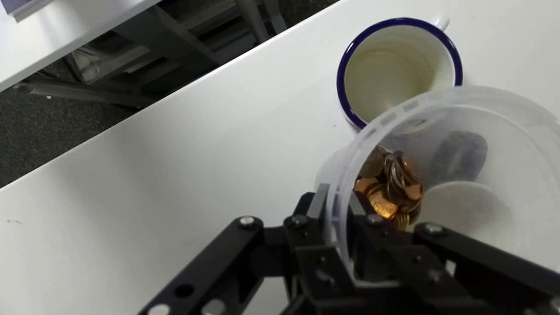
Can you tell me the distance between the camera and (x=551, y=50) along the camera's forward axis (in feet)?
1.09

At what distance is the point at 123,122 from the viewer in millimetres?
371

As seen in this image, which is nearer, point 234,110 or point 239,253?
point 239,253

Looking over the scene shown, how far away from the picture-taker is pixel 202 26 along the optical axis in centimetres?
100.2

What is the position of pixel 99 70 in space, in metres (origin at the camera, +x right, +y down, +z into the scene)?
(-0.543, -0.260, 0.999)

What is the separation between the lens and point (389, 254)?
0.10 metres

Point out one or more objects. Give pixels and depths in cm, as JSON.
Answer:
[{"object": "white mug", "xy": [387, 84], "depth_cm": 34.1}]

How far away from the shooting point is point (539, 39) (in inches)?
13.10

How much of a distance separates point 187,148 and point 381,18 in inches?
9.40

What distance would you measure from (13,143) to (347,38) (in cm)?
158.5

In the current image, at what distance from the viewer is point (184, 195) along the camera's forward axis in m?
0.37

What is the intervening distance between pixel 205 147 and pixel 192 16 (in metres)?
0.72

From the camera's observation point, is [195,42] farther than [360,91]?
Yes

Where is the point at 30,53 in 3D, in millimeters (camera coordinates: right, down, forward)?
(-401, -166, 529)

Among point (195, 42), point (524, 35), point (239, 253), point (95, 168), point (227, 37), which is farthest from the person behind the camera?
point (227, 37)

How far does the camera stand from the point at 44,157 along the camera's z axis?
1.38 m

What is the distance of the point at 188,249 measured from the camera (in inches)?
14.91

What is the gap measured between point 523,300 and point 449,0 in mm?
319
